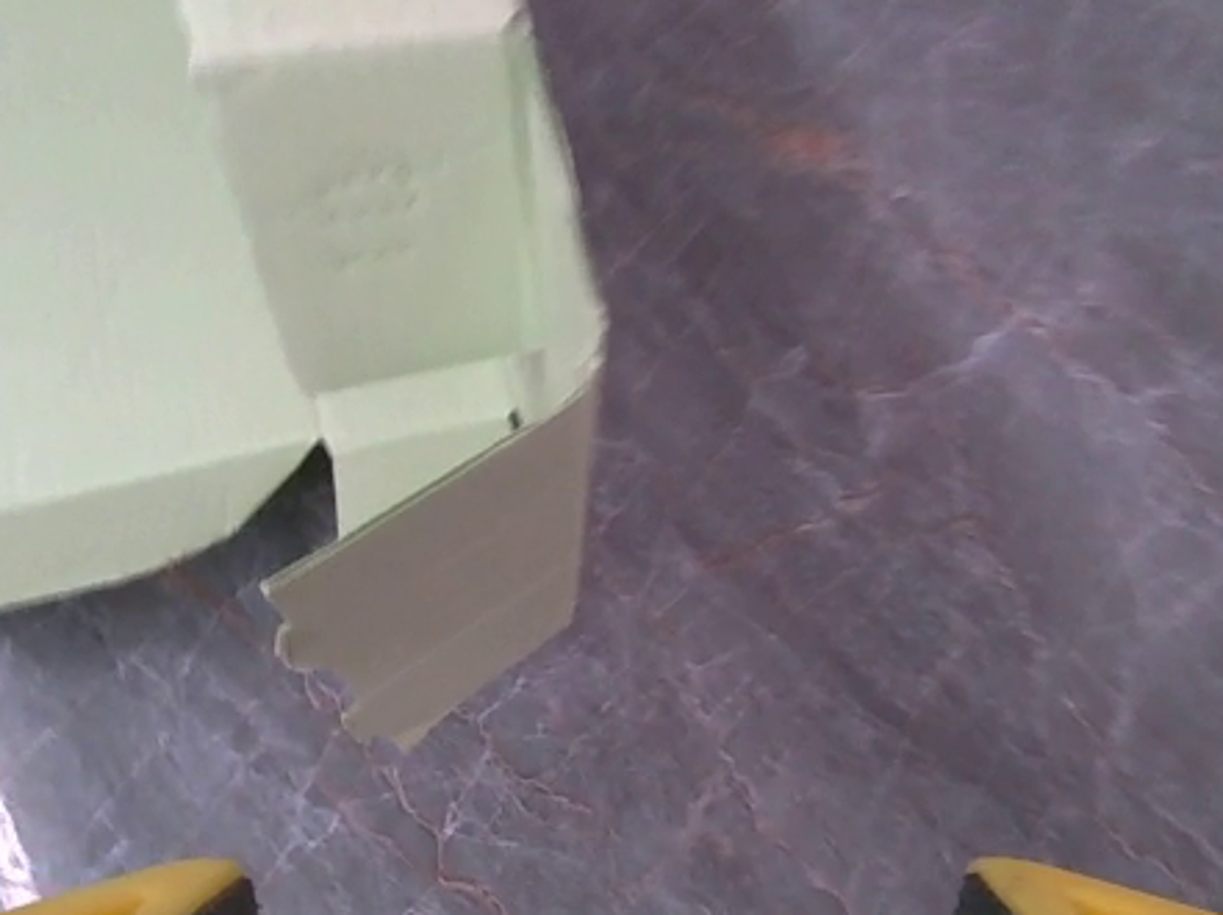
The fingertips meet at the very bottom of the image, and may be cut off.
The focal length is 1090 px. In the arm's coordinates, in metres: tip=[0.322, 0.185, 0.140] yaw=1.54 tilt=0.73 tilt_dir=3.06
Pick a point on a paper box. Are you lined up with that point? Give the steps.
Paper box: at (187, 178)
Where the gripper would land if lowered vertically: (579, 857)
Offset right in the picture ≈ -0.090 m
Offset up in the picture ≈ 0.146 m
Picture right, in the arm's axes = (cos(yaw), sin(yaw)) = (cos(1.54), sin(1.54)) = (0.031, 1.000)
Picture up, in the arm's axes = (-sin(yaw), cos(yaw)) = (-1.000, 0.031)
Move = offset right * picture right + offset up * picture up = -0.090 * (0.031, 1.000) + 0.146 * (-1.000, 0.031) = (-0.149, -0.085) m
Goal = tip + move = (0.322, 0.185) + (-0.149, -0.085) = (0.173, 0.100) m
Length of the move = sqrt((-0.149)^2 + (-0.085)^2) = 0.172 m
Lined up (within 0.02 m)? 0.172 >= 0.02, so no
